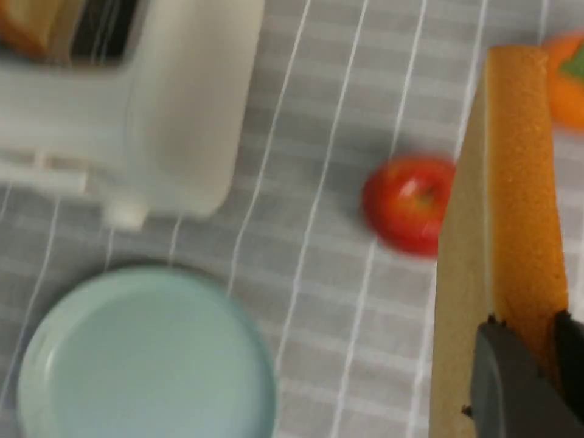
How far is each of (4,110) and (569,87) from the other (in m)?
0.333

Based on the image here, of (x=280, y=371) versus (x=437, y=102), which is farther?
(x=437, y=102)

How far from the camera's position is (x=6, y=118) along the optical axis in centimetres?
28.5

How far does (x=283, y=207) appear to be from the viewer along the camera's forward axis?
410 millimetres

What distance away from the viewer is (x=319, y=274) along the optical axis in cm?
39.2

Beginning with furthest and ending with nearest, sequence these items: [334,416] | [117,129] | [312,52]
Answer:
[312,52] > [334,416] > [117,129]

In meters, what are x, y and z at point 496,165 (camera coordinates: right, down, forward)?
(0.044, -0.012, 0.117)

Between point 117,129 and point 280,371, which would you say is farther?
point 280,371

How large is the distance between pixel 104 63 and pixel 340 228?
190mm

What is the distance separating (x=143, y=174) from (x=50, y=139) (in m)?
0.047

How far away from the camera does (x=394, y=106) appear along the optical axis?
16.62 inches

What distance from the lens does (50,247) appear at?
17.06 inches

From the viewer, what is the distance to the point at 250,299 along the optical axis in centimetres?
39.6

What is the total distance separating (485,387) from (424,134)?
33.4cm

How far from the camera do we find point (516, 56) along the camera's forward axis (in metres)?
0.134

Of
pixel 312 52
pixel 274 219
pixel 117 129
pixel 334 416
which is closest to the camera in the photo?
pixel 117 129

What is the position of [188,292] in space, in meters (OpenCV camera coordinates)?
(-0.075, 0.053, 0.402)

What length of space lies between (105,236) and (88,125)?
16.7 centimetres

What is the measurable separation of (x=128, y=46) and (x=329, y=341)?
8.87 inches

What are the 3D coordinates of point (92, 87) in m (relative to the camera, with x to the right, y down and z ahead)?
(-0.097, -0.064, 0.275)

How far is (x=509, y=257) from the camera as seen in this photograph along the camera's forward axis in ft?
0.341

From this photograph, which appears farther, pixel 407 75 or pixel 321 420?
pixel 407 75

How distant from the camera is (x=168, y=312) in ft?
1.319
